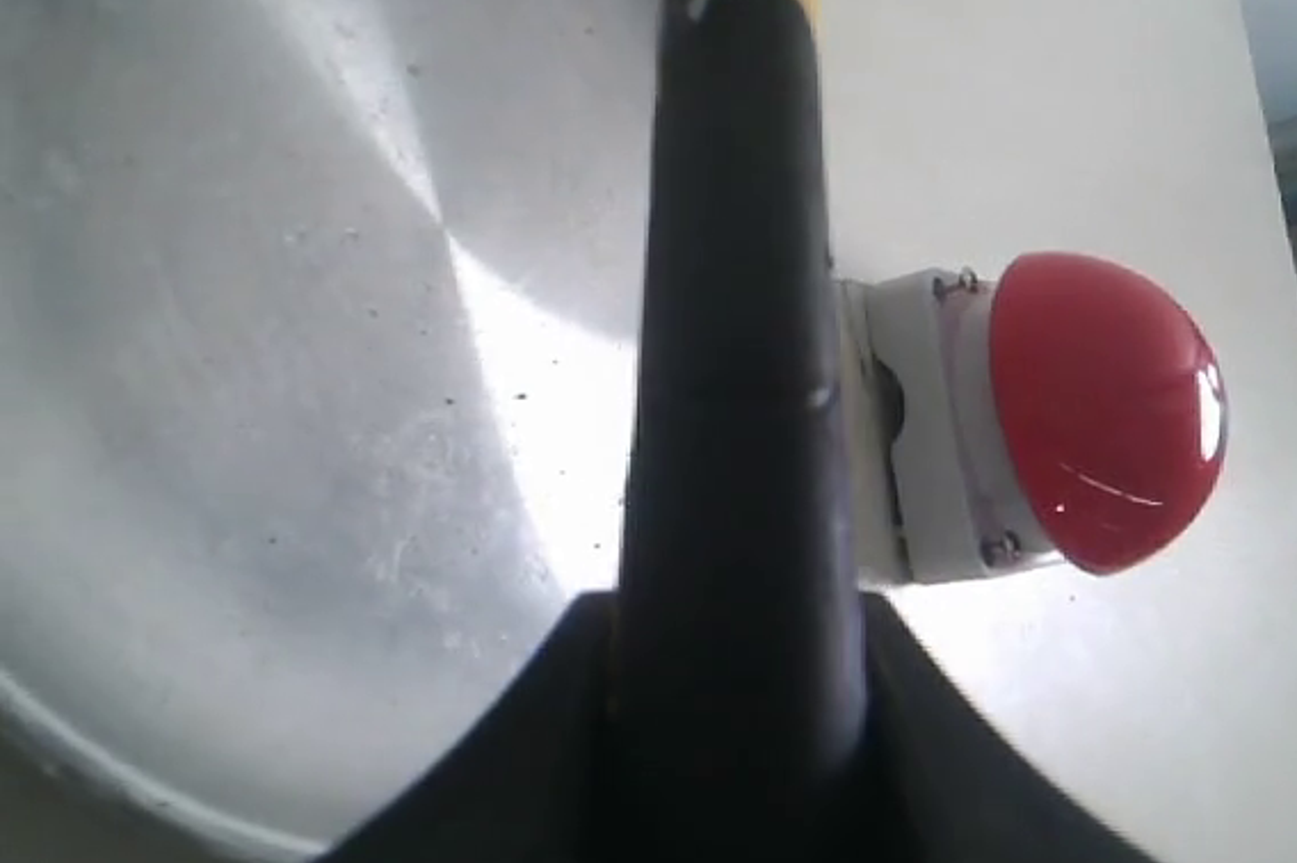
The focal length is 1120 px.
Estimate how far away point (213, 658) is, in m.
0.15
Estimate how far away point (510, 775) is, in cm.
7.8
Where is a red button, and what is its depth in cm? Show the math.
Location: (1104, 373)
Opposite edges: (1062, 255), (1159, 547)
Span in the image = sqrt((1159 - 1062)^2 + (547 - 255)^2) = 308 px
Actual span ≈ 8.4 cm
Distance = focal length * actual span / span in the image = 1120 * 8.4 / 308 = 30.5 cm
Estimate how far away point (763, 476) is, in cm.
8.7
